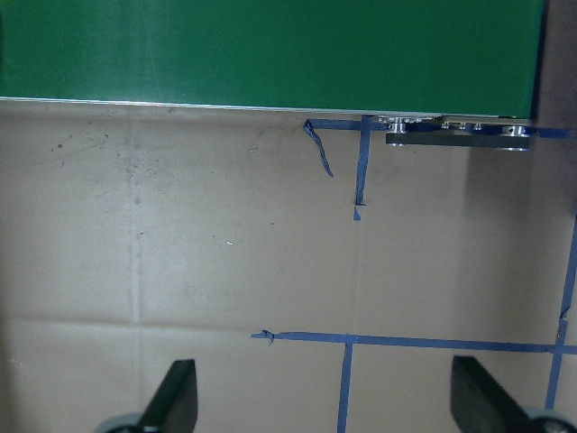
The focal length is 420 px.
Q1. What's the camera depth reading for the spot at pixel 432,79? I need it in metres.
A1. Approximately 0.364 m.

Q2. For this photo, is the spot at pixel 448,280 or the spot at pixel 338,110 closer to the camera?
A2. The spot at pixel 338,110, I think.

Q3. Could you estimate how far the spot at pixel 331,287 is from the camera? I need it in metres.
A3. 0.472 m.

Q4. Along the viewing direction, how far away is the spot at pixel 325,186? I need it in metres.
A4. The depth is 0.454 m.

